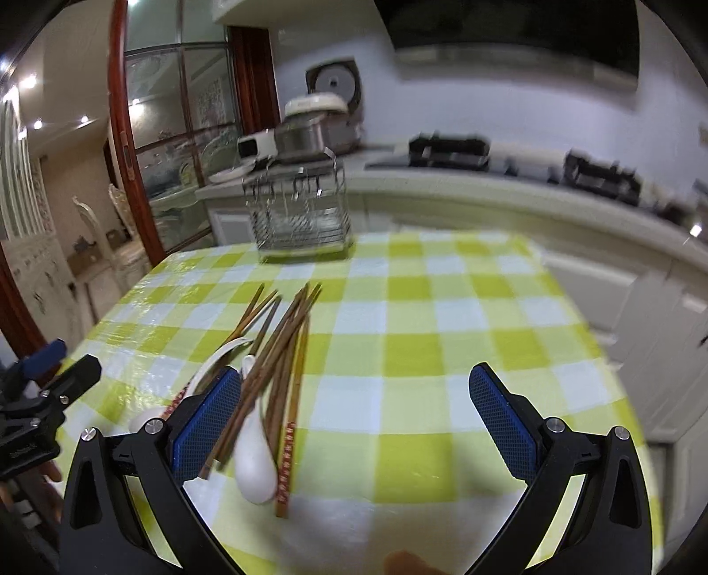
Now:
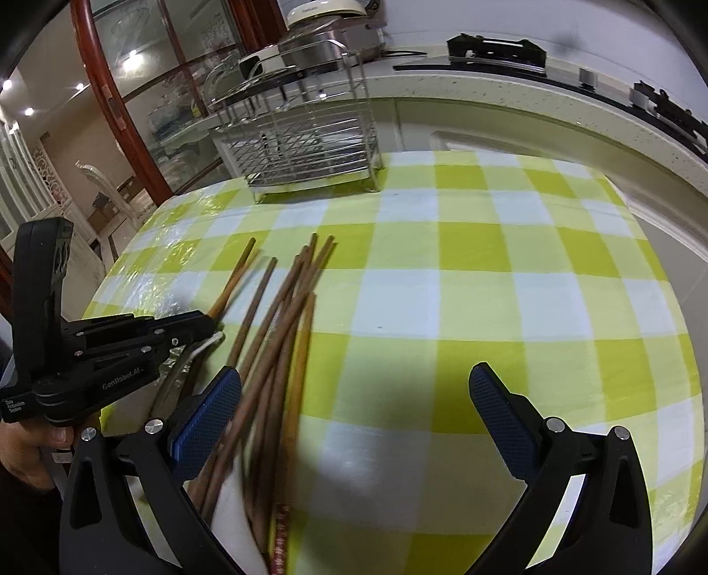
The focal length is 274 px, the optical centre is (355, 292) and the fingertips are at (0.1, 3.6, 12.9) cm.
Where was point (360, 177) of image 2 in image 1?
[337, 249]
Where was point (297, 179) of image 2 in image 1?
[295, 247]
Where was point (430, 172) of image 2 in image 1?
[385, 247]
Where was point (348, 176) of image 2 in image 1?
[329, 248]
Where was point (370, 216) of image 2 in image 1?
[343, 274]
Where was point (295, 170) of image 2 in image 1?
[294, 241]
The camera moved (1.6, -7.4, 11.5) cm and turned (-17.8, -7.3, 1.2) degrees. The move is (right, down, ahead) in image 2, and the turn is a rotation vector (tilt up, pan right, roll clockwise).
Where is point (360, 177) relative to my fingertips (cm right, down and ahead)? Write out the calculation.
Match in image 1: (337, 249)
Lens distortion: too large to triangulate
Depth ≈ 25.7 cm
Right of the camera ≈ 0.5 cm
Down from the camera ≈ -11.5 cm
Offset = (right, down, depth) − fingertips = (0.5, -11.5, 25.7) − (0.1, 3.6, 12.9) = (0.4, -15.1, 12.8) cm
Between the fingers? no
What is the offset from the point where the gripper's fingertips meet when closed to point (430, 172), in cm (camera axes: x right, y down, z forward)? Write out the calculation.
Match in image 1: (385, 247)
Lens distortion: too large to triangulate
Depth ≈ 28.1 cm
Right of the camera ≈ 8.4 cm
Down from the camera ≈ -13.6 cm
Offset = (right, down, depth) − fingertips = (8.4, -13.6, 28.1) − (0.1, 3.6, 12.9) = (8.3, -17.2, 15.2) cm
Between the fingers? no
